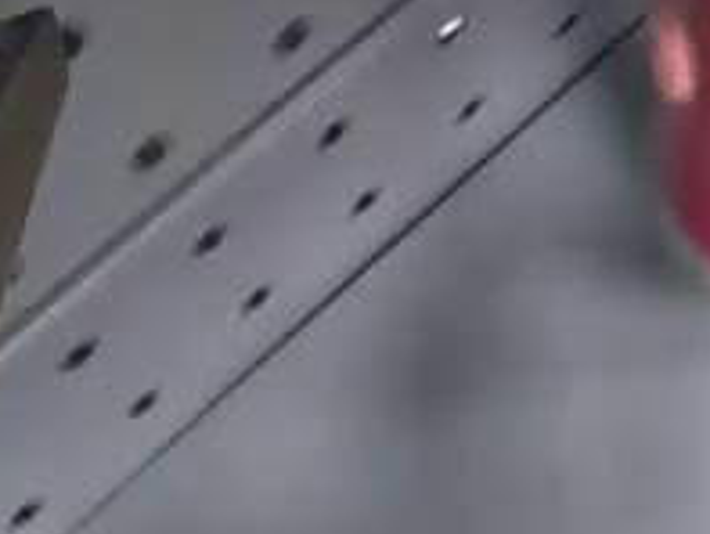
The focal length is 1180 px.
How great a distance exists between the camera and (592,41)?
213 mm

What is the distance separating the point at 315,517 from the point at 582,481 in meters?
0.043

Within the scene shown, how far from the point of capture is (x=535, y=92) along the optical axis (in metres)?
0.211

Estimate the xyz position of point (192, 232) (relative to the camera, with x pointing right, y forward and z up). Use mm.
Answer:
(-23, 174, 5)

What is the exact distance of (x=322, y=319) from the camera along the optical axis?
0.208m

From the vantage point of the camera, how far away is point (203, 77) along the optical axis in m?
0.154

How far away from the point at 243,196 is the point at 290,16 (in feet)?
0.102

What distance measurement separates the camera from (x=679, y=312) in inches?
7.77

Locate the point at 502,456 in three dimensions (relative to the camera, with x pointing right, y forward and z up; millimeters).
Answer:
(24, 192, -30)

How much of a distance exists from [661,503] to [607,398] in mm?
18

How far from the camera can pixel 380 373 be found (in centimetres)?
20.2

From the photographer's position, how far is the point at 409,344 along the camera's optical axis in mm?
203

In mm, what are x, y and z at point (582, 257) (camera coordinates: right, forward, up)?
(40, 204, 2)

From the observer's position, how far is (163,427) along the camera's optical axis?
20.1 centimetres

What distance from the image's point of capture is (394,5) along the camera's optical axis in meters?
0.170
